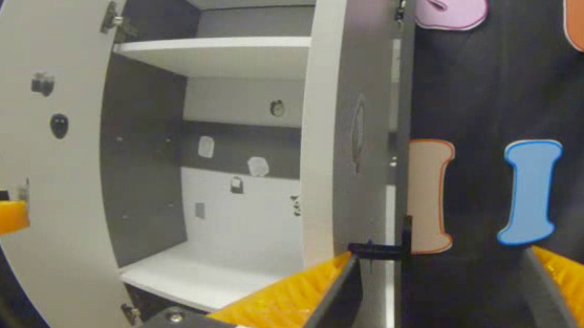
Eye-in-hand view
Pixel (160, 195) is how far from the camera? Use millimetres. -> approximately 746 millimetres
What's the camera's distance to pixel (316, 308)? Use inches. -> approximately 4.4 inches
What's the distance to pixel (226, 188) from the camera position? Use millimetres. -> approximately 785 millimetres
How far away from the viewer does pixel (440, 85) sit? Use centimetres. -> approximately 67.1 centimetres
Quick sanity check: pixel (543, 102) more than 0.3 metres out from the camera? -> yep
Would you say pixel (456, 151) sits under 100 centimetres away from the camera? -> yep
